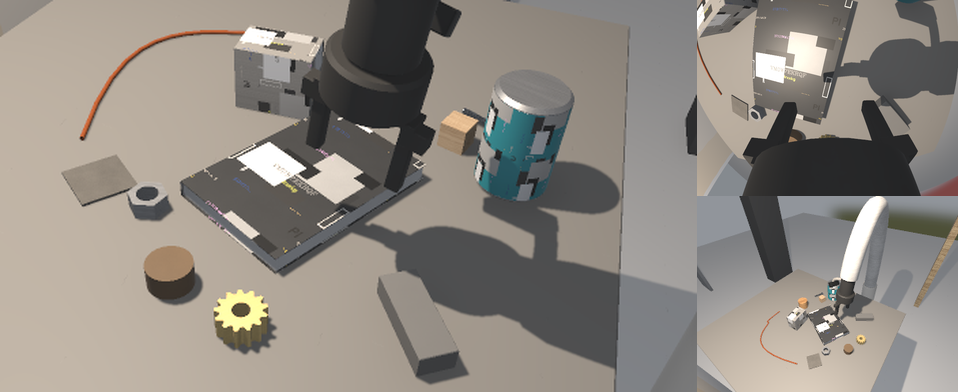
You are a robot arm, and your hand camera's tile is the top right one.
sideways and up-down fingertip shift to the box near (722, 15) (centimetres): 14.6 left, then 11.6 up
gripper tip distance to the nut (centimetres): 17.8
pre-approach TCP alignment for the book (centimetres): 4.3 left, then 4.1 up
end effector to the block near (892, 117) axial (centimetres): 4.3
